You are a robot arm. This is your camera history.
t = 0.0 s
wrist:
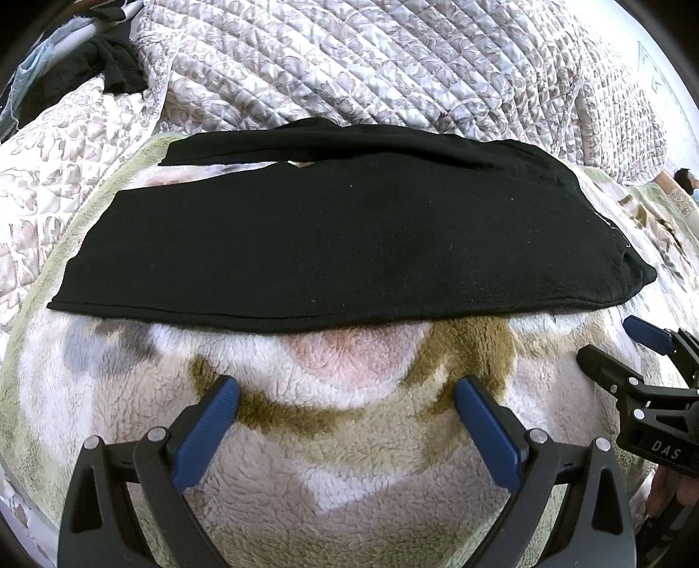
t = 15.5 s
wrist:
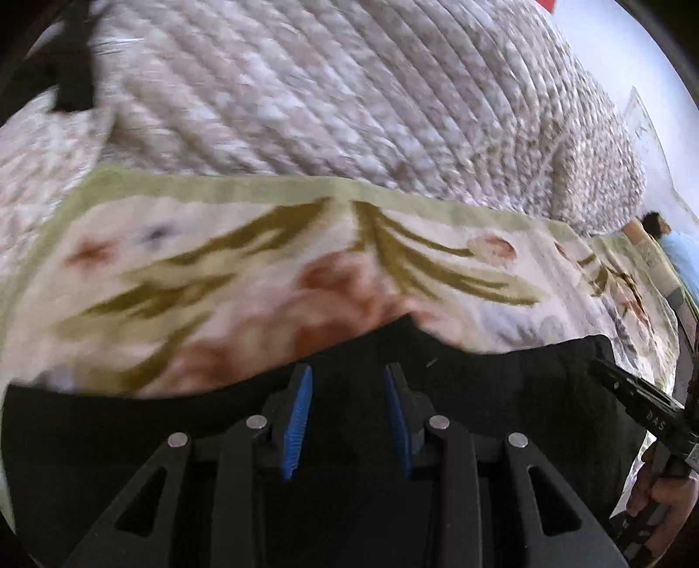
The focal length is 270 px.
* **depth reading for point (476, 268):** 0.29 metres
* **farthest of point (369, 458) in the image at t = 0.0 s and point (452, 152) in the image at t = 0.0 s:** point (452, 152) in the image at t = 0.0 s
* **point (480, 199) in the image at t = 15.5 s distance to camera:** 0.44 metres
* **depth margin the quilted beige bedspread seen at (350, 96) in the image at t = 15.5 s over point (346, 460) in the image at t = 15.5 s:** 0.17 metres
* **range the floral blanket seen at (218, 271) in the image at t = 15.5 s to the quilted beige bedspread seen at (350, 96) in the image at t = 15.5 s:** 0.30 metres
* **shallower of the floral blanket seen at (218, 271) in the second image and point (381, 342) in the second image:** point (381, 342) in the second image
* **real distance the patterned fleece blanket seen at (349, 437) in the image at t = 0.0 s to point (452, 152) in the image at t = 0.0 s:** 0.28 metres
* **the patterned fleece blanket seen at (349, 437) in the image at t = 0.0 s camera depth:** 0.09 metres
